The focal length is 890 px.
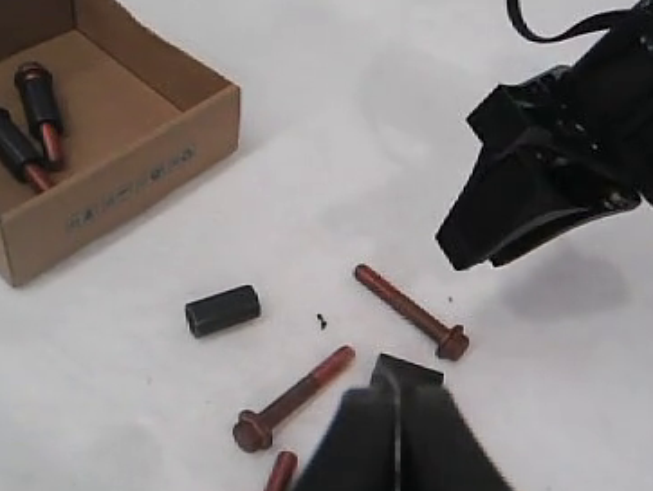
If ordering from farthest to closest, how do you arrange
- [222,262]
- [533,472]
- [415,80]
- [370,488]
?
[415,80], [222,262], [533,472], [370,488]

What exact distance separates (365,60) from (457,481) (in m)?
0.522

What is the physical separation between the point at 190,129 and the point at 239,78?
0.102 m

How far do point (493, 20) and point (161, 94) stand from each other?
252 millimetres

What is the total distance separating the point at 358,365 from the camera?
1.456 ft

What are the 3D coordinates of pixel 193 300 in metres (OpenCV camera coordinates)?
(-0.066, 0.028, 0.455)

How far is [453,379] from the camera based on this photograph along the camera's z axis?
445mm

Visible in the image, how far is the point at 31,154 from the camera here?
0.480 meters

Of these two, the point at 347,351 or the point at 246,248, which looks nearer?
the point at 347,351

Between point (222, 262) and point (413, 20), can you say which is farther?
point (413, 20)

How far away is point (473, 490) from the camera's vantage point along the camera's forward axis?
0.288 feet

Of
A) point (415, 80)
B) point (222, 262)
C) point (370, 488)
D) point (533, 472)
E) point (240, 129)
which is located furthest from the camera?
point (415, 80)

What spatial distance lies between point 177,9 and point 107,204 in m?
0.194

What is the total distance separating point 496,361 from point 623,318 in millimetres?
83

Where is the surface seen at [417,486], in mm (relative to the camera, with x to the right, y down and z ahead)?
(9, 25, 92)

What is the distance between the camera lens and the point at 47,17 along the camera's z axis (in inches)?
21.50

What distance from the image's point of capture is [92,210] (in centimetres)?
45.1

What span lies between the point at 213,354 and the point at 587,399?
0.188 metres

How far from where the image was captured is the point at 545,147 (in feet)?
1.120

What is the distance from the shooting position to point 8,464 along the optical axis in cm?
39.3

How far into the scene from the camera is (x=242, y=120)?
53.9cm

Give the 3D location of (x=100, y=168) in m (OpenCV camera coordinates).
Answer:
(-0.108, -0.037, 0.434)

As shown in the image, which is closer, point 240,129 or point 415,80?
point 240,129
